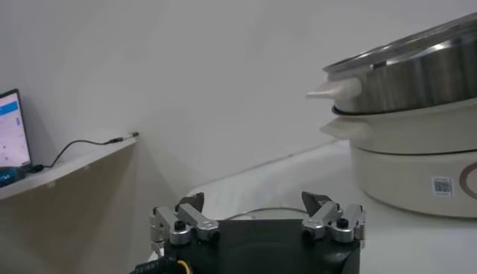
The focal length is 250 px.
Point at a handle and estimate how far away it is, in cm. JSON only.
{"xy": [343, 89], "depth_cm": 31.7}
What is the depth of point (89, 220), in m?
0.832
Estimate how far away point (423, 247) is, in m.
0.269
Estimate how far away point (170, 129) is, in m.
0.742
